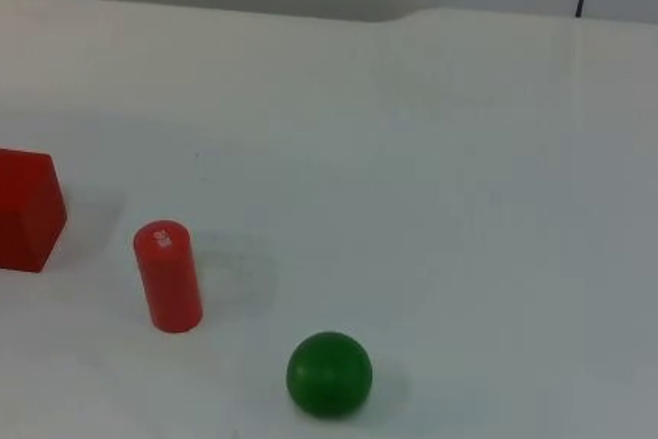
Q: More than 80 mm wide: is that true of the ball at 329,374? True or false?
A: false
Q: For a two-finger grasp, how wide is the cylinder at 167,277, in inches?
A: 1.2
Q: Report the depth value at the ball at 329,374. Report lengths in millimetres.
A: 451
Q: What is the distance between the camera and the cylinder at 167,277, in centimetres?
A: 47.7
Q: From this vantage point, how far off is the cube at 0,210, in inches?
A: 19.8
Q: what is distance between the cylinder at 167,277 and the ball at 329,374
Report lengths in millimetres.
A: 100
